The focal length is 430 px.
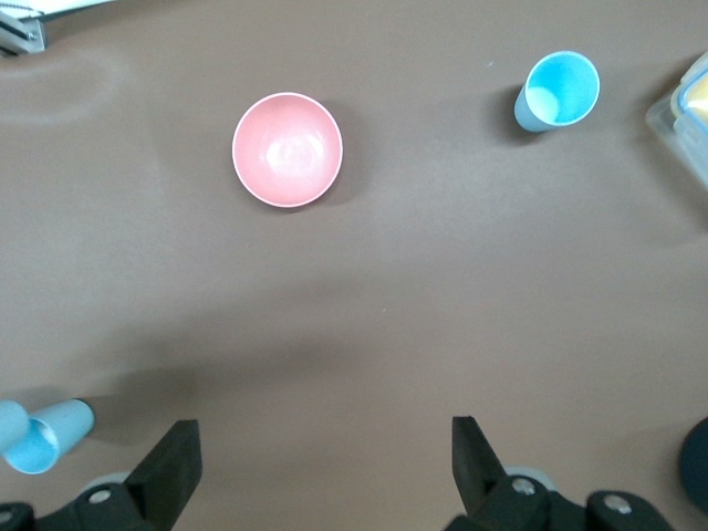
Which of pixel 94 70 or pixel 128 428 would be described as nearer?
pixel 94 70

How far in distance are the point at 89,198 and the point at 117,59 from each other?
0.191 metres

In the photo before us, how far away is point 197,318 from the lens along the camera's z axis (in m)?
0.591

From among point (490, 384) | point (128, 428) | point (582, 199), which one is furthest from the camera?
point (128, 428)

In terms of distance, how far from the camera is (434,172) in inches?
21.37

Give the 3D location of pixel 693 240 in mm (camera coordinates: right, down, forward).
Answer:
(416, -33, 524)

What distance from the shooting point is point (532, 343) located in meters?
0.554

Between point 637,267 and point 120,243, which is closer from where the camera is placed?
point 637,267

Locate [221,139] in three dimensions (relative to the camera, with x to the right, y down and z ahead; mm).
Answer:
(-178, -168, 562)

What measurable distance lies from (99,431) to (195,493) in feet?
0.552

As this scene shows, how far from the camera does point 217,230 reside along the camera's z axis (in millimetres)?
576

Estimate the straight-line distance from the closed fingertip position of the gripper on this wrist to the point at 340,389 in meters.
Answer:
0.433

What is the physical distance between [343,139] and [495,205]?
8.27 inches

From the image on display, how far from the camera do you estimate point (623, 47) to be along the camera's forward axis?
50.9 cm

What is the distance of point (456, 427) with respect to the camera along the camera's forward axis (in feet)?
0.467

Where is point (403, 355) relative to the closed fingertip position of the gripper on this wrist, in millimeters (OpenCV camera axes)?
(73, 58, 407)

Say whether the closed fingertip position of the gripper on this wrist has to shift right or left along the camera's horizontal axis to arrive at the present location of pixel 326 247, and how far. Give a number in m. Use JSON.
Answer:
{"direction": "left", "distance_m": 0.028}

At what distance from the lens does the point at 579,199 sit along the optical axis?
531mm

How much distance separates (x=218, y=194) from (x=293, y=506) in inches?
17.73

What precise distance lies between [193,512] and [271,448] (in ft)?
0.527

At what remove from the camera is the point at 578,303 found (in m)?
0.544

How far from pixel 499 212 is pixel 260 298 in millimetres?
332

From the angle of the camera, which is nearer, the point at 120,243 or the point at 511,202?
the point at 511,202

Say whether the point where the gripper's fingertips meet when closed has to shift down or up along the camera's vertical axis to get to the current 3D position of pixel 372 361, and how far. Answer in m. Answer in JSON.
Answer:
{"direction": "down", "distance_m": 0.066}

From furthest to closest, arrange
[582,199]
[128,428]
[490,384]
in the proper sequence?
[128,428], [490,384], [582,199]

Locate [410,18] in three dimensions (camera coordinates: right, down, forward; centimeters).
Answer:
(6.7, -30.9, 52.6)

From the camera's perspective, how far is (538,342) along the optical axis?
553mm
